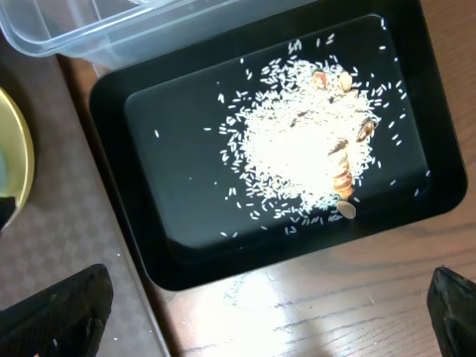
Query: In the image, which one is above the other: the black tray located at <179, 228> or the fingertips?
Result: the black tray located at <179, 228>
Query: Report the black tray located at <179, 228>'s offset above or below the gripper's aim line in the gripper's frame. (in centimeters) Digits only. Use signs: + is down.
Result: 9.9
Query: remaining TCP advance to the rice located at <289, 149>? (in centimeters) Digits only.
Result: 20.4
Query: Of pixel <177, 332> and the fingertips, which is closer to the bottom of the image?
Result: pixel <177, 332>
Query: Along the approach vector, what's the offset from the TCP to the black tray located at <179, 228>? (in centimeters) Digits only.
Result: 18.4
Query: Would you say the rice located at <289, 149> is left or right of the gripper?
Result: right
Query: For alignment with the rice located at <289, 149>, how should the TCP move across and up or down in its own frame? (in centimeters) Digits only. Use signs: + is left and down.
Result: (-2.0, 2.7)
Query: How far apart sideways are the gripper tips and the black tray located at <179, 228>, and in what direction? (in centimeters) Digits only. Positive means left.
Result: 8.2
